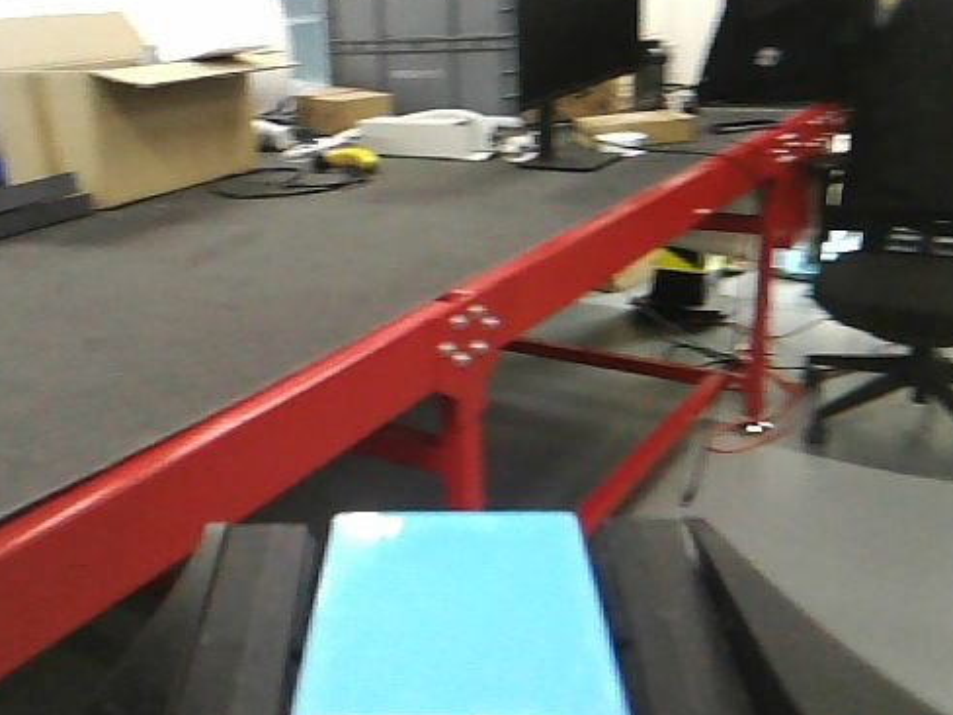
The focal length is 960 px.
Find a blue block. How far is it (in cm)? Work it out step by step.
Position in the image: (461, 643)
Opposite edges: (299, 671), (620, 671)
Apparent size = 620 − 299 = 321 px
Real size ≈ 3.0 cm
Depth = focal length × real size / apparent size = 960 × 3.0 / 321 = 9.0 cm
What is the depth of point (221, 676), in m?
0.09
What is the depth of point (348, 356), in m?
1.03
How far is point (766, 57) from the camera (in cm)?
250.9
